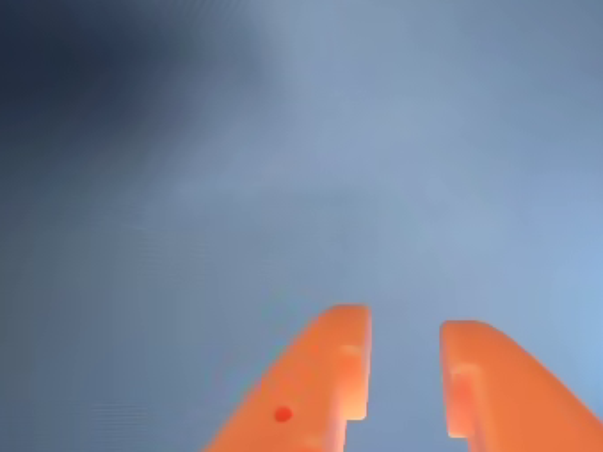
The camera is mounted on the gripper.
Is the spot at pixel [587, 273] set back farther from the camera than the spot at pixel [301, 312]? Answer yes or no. Yes.
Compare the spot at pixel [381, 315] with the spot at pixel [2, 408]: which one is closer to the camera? The spot at pixel [2, 408].
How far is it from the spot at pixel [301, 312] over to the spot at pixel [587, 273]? Approximately 16.1 cm.
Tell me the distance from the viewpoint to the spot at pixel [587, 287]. Approximately 30.7 cm.
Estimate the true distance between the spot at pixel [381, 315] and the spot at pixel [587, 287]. Approximately 12.9 cm.
